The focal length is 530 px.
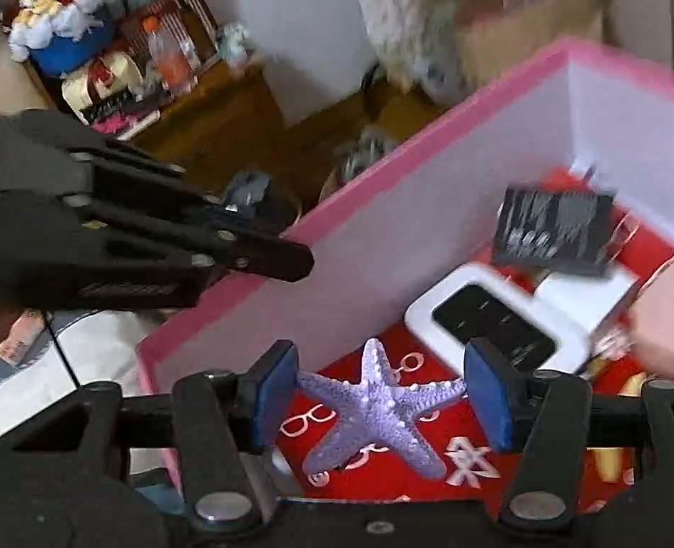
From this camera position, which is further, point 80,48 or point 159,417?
point 80,48

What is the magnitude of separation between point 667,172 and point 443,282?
14.2cm

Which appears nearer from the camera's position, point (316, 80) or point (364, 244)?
point (364, 244)

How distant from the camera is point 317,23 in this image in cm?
135.9

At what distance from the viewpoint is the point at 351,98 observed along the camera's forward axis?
1553 mm

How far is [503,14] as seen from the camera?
910 millimetres

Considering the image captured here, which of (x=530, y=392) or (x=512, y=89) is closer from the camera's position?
(x=530, y=392)

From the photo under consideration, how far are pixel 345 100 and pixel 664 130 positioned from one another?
55.32 inches

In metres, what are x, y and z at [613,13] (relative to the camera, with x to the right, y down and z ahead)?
(0.616, -0.581, 0.973)

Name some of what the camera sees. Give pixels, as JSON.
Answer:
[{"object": "purple plastic starfish", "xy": [383, 407]}]

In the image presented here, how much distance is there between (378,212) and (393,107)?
4.375ft

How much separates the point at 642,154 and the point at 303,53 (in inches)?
51.30

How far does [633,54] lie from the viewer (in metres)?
0.99

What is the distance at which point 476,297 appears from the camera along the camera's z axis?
28.5cm

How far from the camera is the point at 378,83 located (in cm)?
154.7

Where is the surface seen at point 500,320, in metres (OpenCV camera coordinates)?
(0.085, 0.025, 0.269)

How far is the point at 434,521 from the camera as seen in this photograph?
5.8cm

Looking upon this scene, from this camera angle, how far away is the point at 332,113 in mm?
1555
